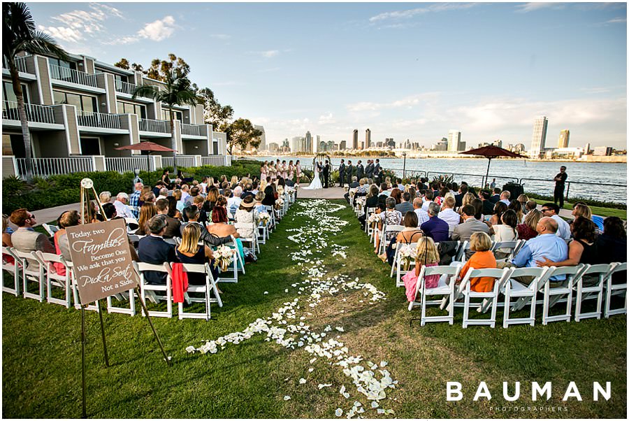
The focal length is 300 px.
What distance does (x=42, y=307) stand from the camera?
493 cm

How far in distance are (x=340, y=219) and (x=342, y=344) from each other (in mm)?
8052

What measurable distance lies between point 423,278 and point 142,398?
3.80 m

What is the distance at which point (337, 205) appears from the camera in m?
15.0

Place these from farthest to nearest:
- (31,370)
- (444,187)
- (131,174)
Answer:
(131,174) > (444,187) > (31,370)

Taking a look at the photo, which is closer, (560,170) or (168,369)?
(168,369)

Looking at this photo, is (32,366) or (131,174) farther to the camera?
(131,174)

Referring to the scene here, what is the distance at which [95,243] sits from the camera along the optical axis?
11.2 feet

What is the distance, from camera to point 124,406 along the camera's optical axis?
3.09 metres

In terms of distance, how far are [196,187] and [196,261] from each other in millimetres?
3980

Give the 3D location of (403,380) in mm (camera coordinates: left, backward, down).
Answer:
(-1012, -3461, 1932)

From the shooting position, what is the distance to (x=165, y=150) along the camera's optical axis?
47.6ft

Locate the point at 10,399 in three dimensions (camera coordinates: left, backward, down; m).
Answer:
(3.16, -3.17, 1.97)

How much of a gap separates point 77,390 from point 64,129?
22535mm

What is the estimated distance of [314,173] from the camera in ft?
69.9

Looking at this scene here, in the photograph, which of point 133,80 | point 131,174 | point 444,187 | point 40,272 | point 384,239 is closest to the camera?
point 40,272

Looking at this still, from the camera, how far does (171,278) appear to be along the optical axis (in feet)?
14.8

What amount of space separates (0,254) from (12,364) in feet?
5.56

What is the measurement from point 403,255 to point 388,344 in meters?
1.51

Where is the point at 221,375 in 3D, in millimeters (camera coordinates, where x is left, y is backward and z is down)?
(1065, -3506, 1901)

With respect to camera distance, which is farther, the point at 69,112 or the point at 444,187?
the point at 69,112

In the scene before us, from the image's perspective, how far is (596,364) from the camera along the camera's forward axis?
11.9 ft

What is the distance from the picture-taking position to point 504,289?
451 centimetres
